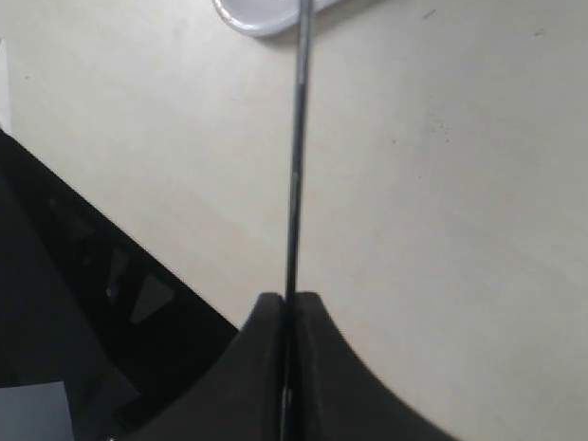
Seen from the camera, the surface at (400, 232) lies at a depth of 0.18 metres.
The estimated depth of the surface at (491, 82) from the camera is 0.17 metres.
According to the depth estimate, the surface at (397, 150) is 0.18 metres from the camera.
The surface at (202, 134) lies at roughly 0.23 metres from the camera.
